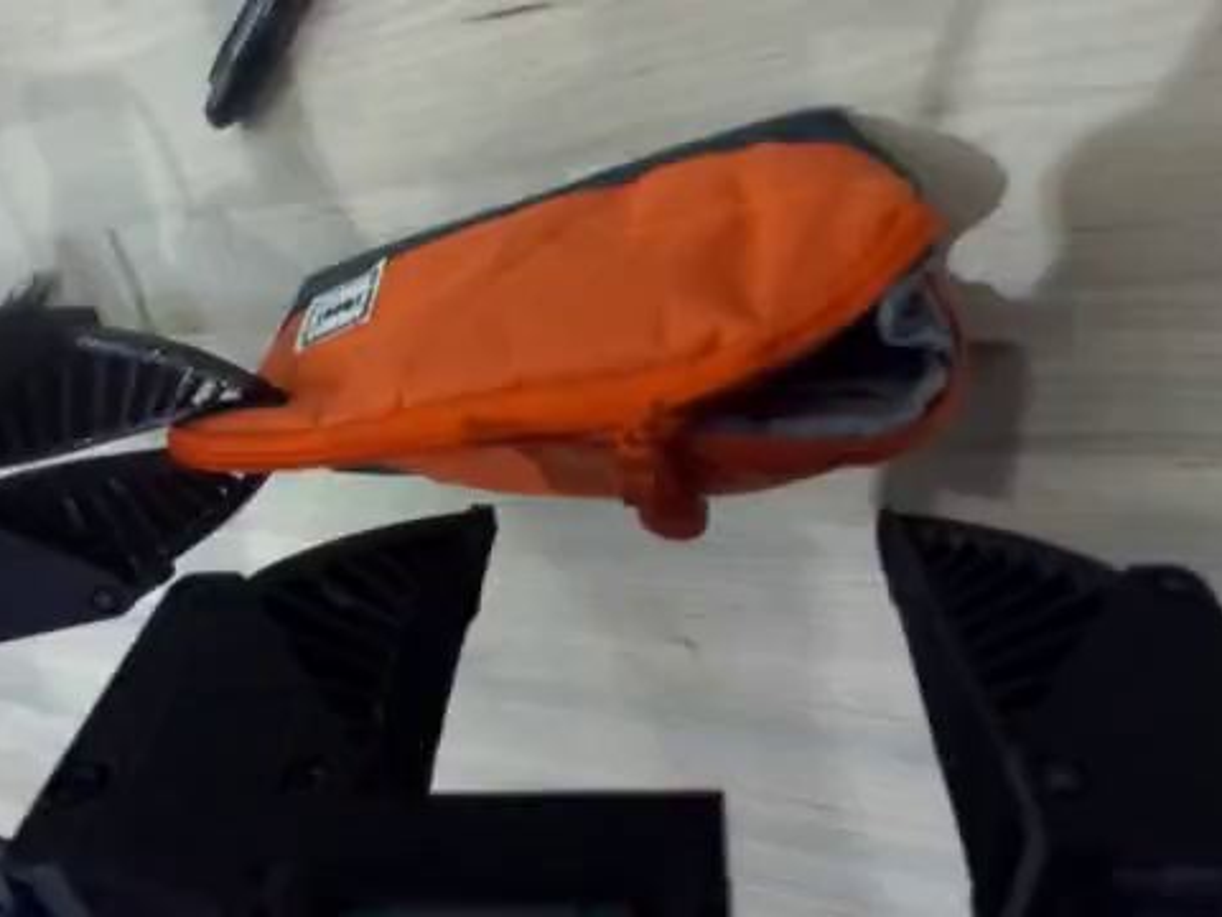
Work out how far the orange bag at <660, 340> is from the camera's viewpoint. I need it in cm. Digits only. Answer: 19.3
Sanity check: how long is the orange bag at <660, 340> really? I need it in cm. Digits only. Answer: 15.2
